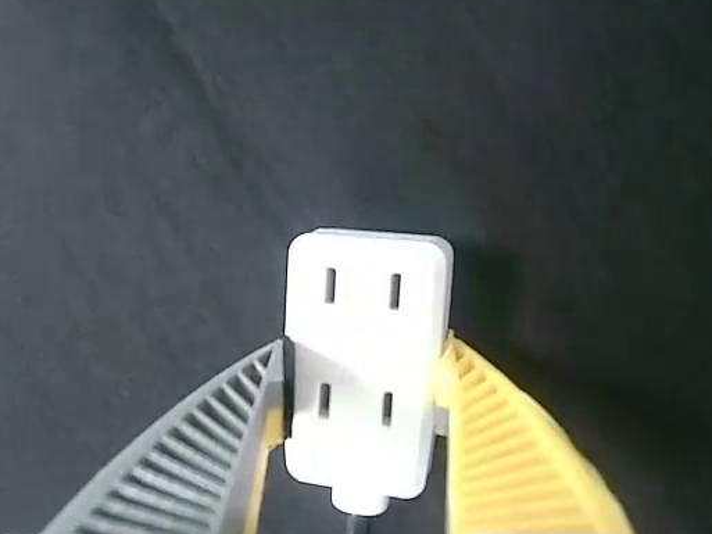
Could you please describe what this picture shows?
The picture shows a white electrical outlet block with four slots on its face, between a grey and a yellow ribbed gripper finger, against a dark surface.

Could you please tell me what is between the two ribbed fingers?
A white block with slotted outlets is between the two ribbed fingers.

Could you check if the white outlet socket @ (368, 305) is closer to the camera than 9 inches?
Yep

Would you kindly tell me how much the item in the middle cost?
I'm sorry, but I can't tell its price from the photo.

